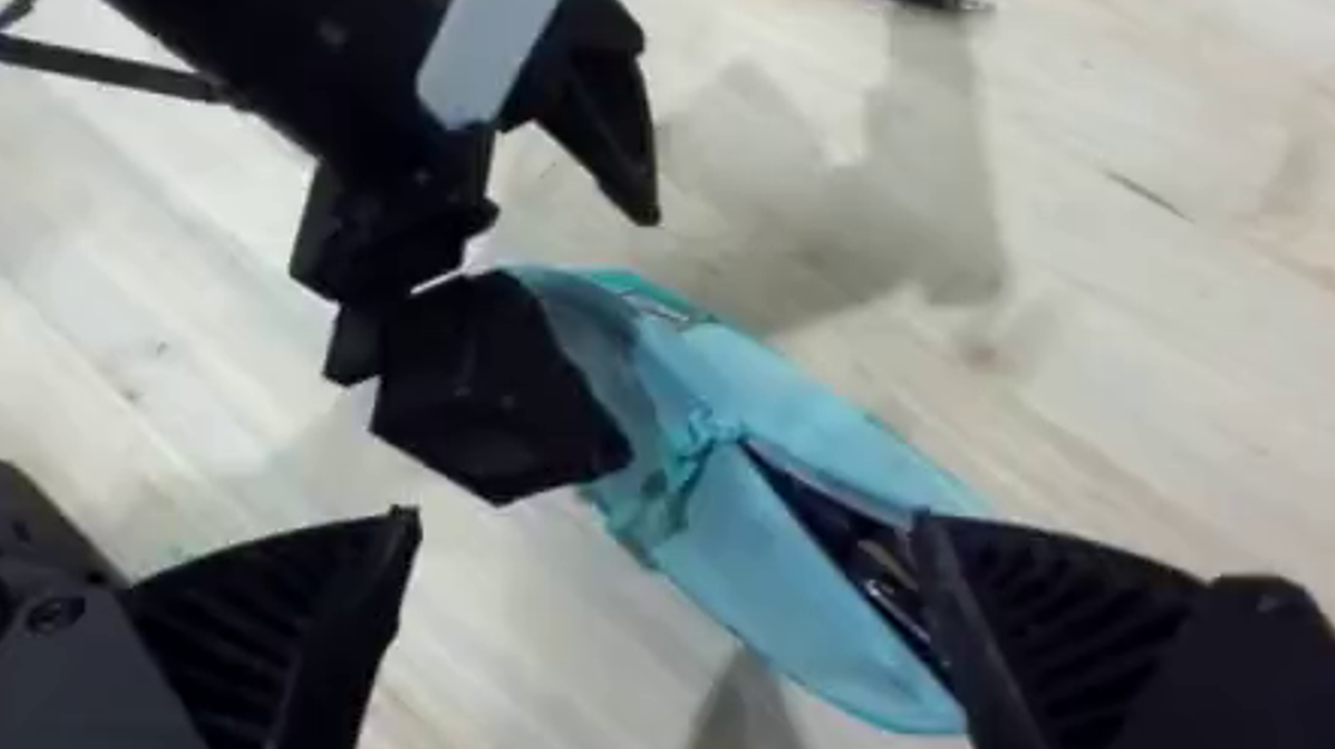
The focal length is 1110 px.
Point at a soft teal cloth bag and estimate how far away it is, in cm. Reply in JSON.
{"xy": [711, 400], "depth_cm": 34.4}
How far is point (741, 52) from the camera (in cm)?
47.5
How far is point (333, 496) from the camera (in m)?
0.48
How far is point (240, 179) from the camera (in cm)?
53.9
